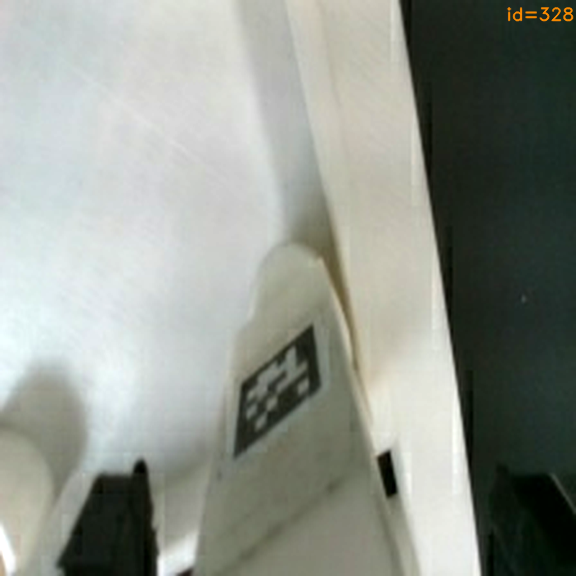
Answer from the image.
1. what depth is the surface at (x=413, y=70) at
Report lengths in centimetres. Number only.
13.8
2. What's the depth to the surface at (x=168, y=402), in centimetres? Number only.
15.3
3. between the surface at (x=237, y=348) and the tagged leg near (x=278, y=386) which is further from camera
surface at (x=237, y=348)
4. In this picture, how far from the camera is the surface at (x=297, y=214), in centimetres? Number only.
14.3
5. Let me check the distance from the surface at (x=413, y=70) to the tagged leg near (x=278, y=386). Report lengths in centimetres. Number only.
8.4
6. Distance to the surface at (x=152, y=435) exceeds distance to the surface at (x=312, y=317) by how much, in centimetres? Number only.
5.3
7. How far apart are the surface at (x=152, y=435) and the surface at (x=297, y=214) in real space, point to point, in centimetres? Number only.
7.3
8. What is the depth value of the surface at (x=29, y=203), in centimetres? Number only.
13.9
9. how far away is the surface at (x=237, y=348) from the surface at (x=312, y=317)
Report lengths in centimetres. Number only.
2.5
